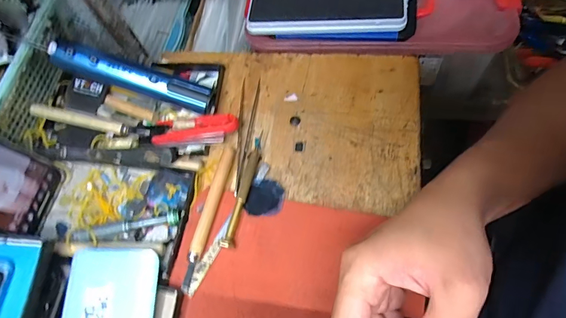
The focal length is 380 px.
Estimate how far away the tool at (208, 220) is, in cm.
33.8
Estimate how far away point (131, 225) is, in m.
0.331
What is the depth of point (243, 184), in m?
0.340
